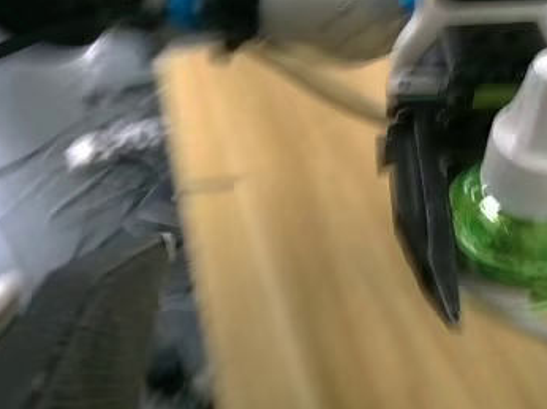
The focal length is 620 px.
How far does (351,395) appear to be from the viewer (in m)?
0.353

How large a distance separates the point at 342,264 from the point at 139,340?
1.115ft

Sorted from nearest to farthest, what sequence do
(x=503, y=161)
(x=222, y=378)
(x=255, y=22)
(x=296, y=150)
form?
1. (x=503, y=161)
2. (x=255, y=22)
3. (x=222, y=378)
4. (x=296, y=150)

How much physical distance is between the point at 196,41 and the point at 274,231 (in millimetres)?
191

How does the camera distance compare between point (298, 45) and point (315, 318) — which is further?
point (315, 318)

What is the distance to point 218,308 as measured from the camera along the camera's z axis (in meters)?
0.410

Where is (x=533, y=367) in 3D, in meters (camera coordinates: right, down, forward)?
(0.152, 0.095, 0.352)

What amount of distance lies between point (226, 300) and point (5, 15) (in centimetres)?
22.0

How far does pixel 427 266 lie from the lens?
0.181 metres

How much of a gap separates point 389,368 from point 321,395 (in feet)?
0.141

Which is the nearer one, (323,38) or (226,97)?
(323,38)

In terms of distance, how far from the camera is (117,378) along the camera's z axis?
0.271 ft

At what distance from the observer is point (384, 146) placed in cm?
24.2

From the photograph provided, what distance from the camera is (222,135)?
547 millimetres

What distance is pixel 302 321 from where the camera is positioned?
0.395 m

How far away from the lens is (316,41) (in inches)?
11.15

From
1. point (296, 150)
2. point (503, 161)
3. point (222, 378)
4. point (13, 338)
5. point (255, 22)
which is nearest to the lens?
point (13, 338)

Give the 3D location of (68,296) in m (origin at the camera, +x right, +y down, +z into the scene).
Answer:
(-0.024, 0.011, 0.078)

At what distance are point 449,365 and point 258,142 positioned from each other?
0.836 feet

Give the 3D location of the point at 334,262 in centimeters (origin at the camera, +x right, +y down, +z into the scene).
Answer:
(4.2, 4.0, 42.6)

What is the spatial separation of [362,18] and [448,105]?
0.222 feet

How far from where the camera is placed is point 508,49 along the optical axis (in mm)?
213

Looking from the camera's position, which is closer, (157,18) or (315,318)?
(157,18)
